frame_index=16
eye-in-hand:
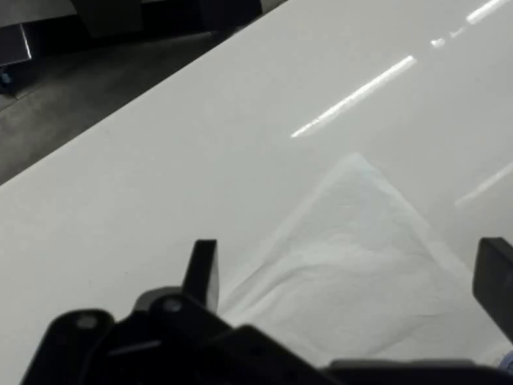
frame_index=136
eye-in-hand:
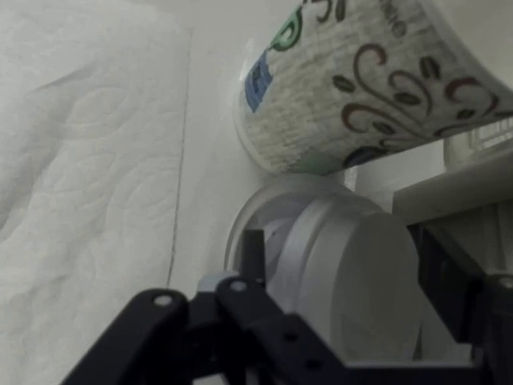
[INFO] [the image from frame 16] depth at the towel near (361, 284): 0.35m
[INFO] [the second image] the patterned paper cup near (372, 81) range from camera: 0.14m
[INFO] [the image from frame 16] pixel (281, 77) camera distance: 0.33m
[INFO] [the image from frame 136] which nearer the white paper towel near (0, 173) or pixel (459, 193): the white paper towel near (0, 173)
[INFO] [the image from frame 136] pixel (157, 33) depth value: 0.20m
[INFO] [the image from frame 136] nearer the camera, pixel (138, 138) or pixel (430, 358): pixel (138, 138)
